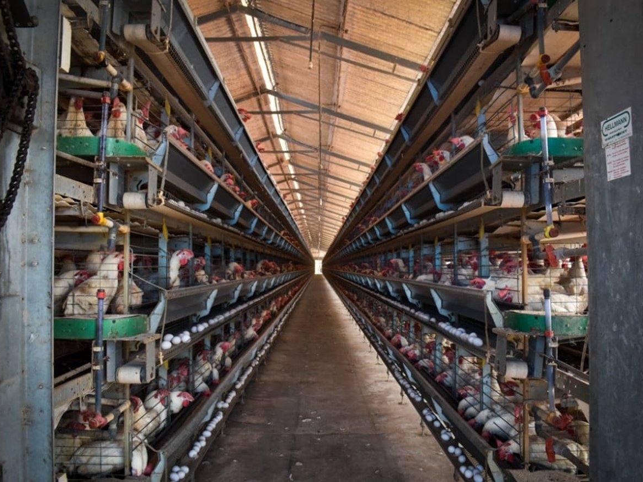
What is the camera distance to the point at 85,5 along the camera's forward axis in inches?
75.9

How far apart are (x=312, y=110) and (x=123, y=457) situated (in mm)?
7026

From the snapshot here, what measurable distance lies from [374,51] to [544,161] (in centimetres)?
410

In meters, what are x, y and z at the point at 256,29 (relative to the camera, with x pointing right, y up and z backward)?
(-1.06, 3.47, -6.44)

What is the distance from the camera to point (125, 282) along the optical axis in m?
2.28

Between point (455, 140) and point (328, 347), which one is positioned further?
point (328, 347)

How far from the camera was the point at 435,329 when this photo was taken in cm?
358

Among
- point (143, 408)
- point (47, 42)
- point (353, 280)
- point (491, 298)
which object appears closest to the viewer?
point (47, 42)

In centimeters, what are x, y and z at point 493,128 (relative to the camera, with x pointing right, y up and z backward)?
(113, 74, -258)

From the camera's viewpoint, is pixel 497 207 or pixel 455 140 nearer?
pixel 497 207

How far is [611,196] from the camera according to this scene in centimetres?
113

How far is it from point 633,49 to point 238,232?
15.0 feet

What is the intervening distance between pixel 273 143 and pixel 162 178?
944cm

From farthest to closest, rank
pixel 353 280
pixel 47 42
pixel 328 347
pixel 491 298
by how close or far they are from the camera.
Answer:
pixel 353 280, pixel 328 347, pixel 491 298, pixel 47 42

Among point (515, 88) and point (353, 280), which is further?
point (353, 280)

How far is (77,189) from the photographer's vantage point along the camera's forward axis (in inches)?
79.0

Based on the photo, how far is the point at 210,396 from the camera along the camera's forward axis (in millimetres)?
3394

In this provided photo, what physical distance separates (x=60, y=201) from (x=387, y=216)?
4.35m

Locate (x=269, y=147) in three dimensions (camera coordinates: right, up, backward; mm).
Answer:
(-1555, 2783, -11679)

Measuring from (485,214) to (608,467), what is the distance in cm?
183

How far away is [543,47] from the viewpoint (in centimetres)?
193

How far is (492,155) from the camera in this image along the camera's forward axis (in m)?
2.27

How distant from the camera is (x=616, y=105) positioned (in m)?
1.12
